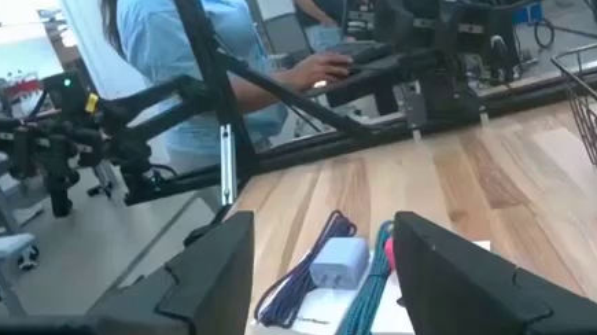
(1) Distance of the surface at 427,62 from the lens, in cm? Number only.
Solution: 71.2
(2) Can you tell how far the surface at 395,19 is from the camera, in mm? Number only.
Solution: 522
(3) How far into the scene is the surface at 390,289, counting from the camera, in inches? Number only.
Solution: 15.1
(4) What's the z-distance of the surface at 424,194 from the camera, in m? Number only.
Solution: 0.555
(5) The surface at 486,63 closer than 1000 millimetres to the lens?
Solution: Yep.
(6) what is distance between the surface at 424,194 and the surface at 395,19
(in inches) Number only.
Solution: 8.4
